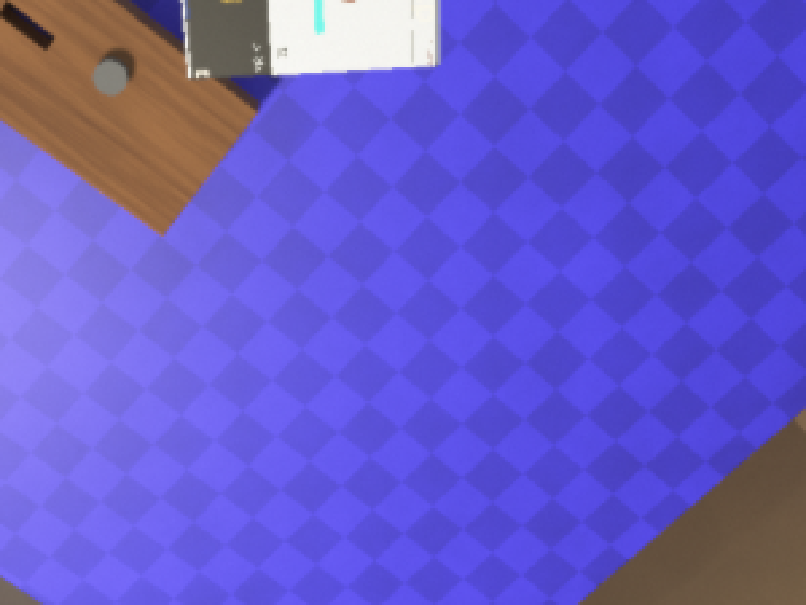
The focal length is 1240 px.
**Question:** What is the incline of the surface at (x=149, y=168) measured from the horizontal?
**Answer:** Approximately 0°.

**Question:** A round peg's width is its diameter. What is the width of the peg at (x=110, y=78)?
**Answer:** Approximately 1.5 centimetres.

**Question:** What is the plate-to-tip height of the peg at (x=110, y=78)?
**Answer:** Approximately 0.8 centimetres.

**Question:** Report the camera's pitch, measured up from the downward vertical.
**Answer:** Approximately 22°.

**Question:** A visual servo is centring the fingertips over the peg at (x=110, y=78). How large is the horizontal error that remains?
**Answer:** Approximately 6.4 centimetres.

